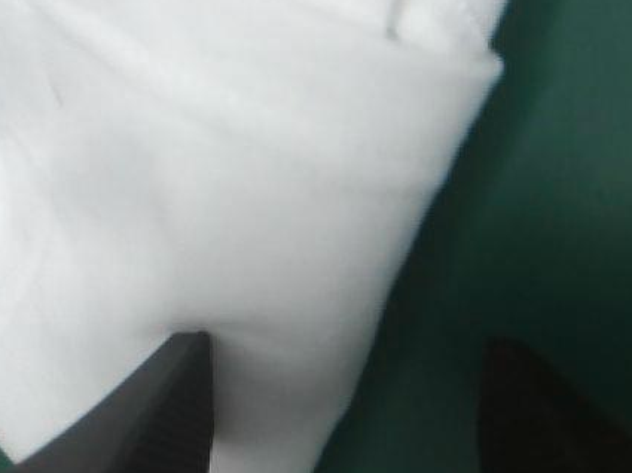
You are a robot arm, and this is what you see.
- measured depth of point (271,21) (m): 0.105
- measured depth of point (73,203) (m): 0.138
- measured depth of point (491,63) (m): 0.103
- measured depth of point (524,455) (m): 0.098
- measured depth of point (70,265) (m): 0.142
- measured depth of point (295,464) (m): 0.139
